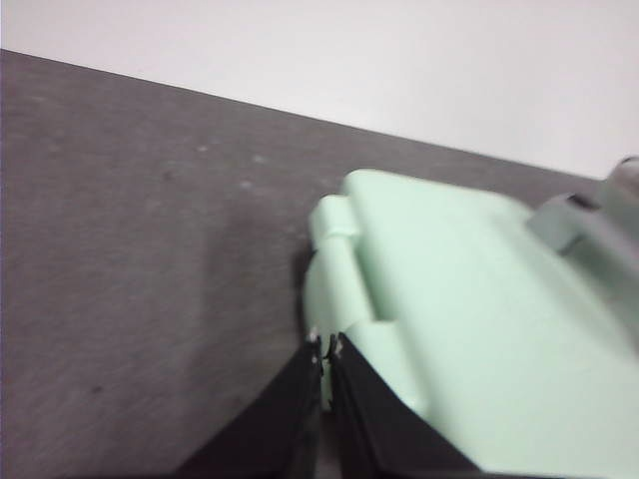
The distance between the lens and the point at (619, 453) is 181mm.
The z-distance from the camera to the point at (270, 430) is 77mm.
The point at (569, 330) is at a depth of 244mm.
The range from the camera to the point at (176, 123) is 560mm.
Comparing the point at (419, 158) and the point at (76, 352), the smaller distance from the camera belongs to the point at (76, 352).
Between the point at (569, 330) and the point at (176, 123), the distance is 486mm.
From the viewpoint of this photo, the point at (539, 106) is 774mm away.
